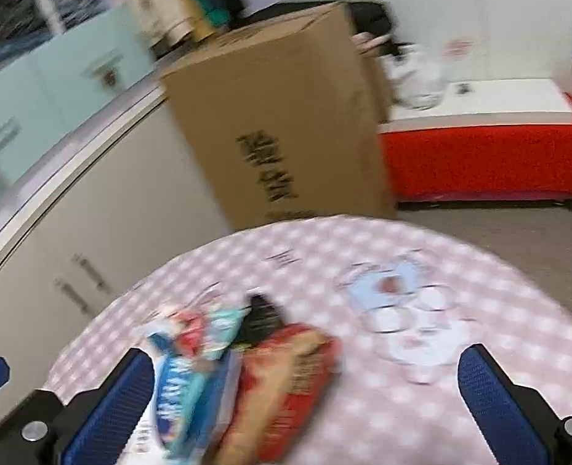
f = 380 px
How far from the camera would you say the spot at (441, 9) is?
Looking through the camera, the spot at (441, 9) is about 112.1 centimetres away.
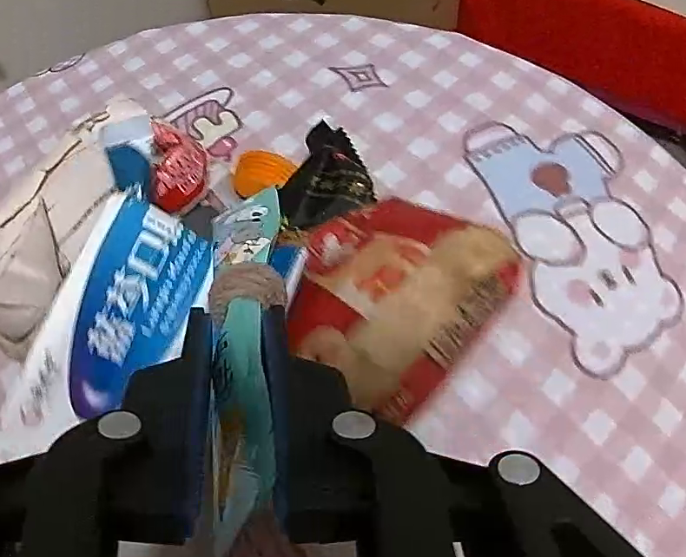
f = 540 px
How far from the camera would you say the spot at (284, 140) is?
Looking through the camera, the spot at (284, 140) is about 25.8 centimetres away.
